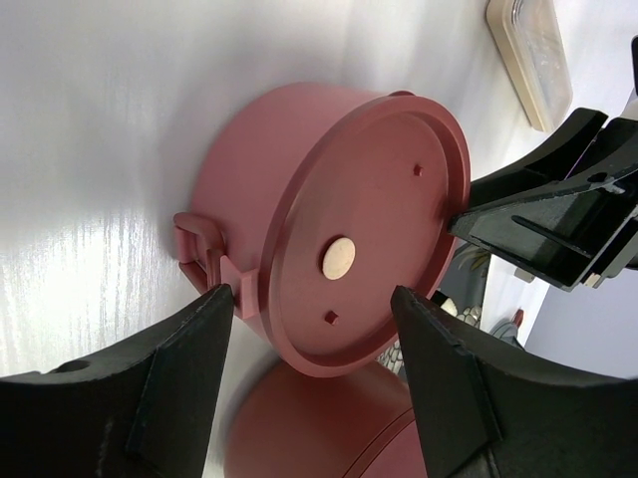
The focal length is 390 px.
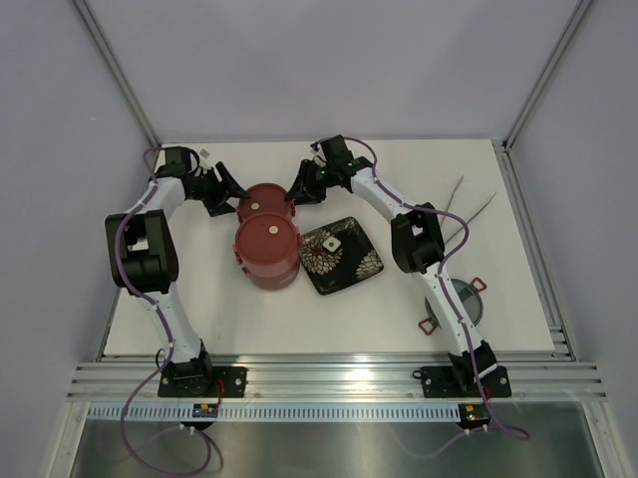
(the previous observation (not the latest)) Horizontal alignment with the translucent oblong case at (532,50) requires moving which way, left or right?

right

